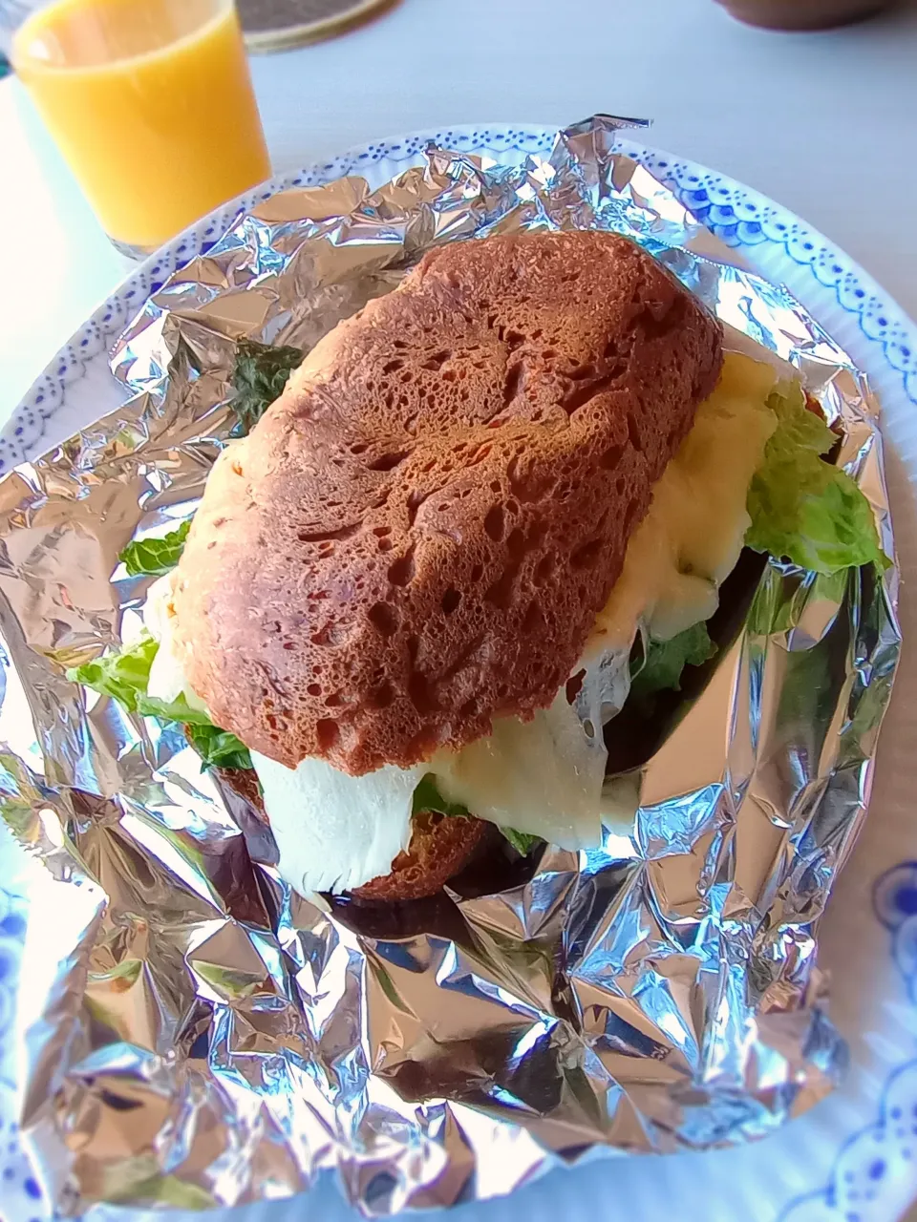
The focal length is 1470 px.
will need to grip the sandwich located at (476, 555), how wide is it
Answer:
9.3 centimetres
